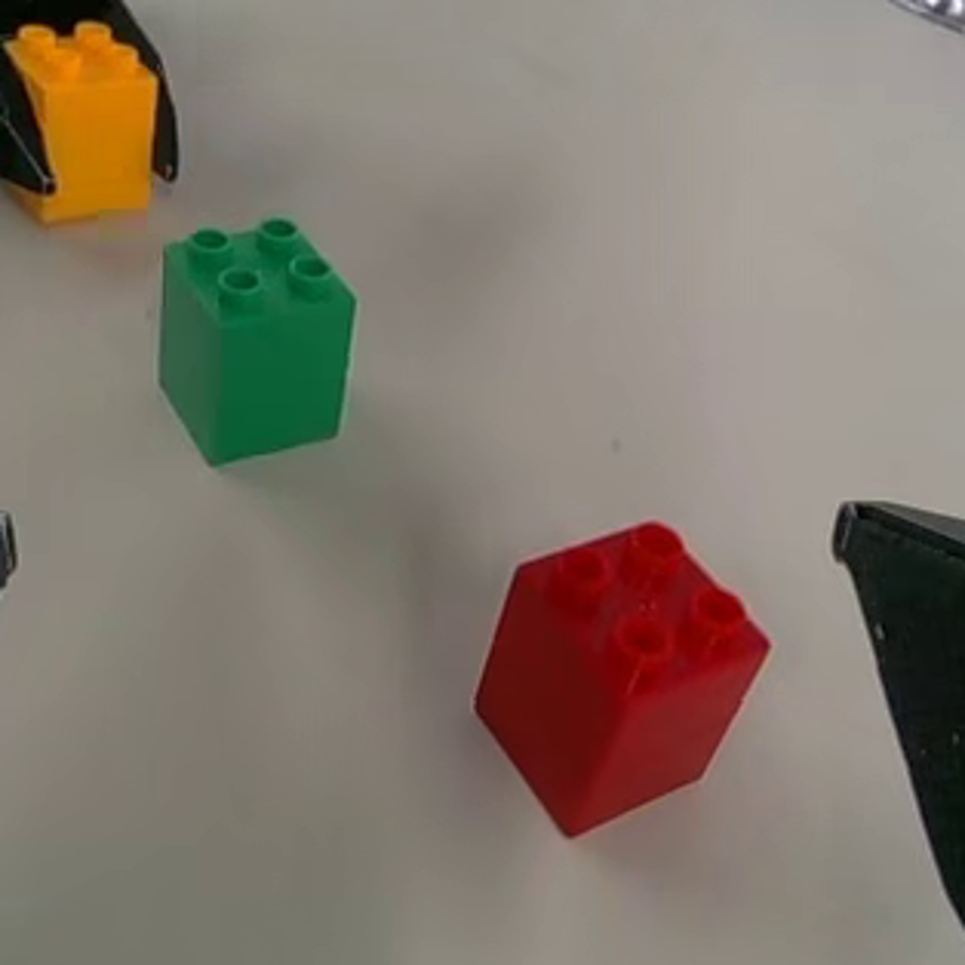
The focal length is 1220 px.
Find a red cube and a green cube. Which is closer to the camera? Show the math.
Red cube: at (628, 656), depth ≈ 18.7 cm
Green cube: at (259, 315), depth ≈ 24.4 cm
Depths: 18.7 < 24.4
Closer: red cube
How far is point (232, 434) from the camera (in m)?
0.26
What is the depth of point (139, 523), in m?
0.25
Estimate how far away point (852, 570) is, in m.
0.10
